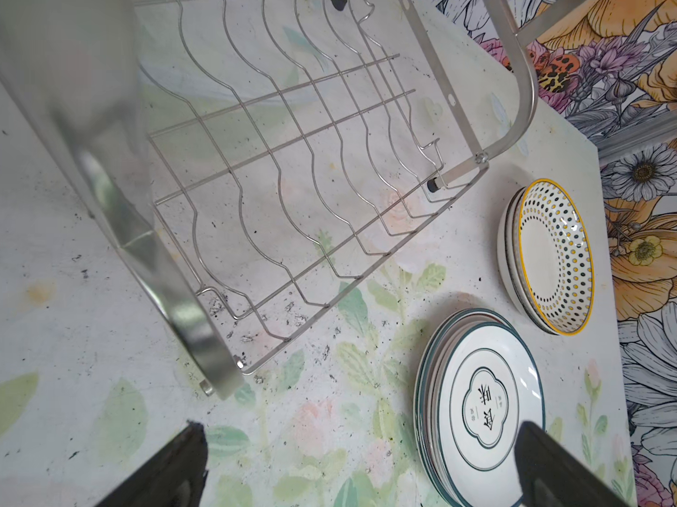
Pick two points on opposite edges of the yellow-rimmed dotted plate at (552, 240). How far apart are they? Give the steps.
Real span ≈ 20.3 cm
Edge pixels: (539, 180), (566, 334)
Apparent span = √((566 - 539)² + (334 - 180)²) = 156 px
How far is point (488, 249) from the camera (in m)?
0.441
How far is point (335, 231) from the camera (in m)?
0.311
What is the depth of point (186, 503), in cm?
8.5
